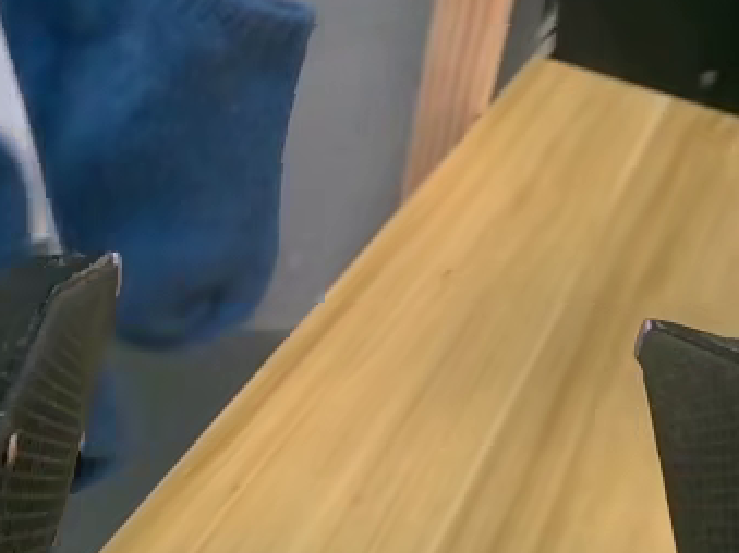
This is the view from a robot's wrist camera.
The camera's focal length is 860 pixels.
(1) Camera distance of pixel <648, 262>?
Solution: That's 48.1 centimeters.
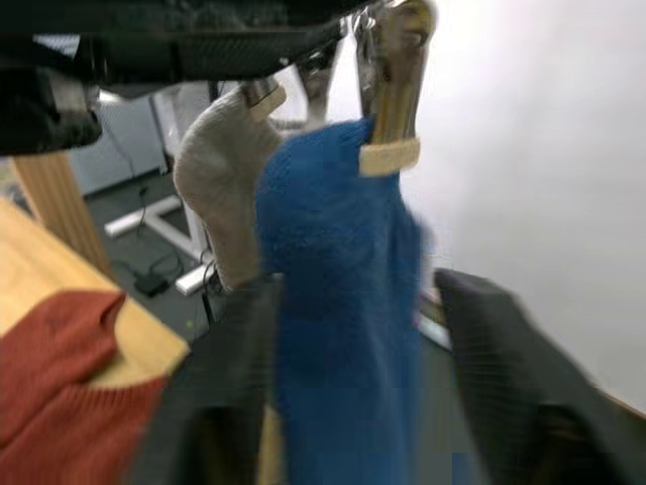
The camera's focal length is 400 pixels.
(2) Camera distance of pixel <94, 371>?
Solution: That's 28.6 centimeters.
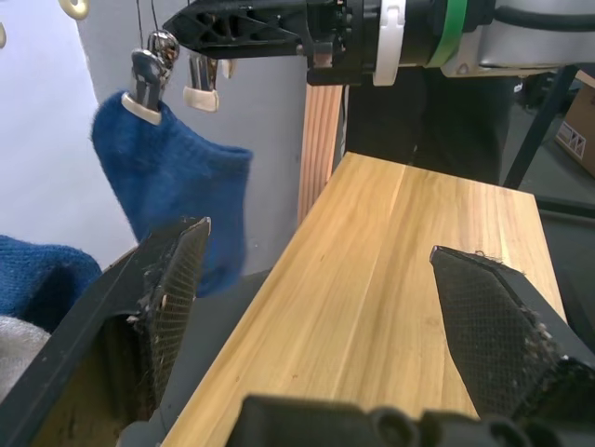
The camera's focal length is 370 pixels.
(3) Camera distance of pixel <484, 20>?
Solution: That's 16.9 centimeters.
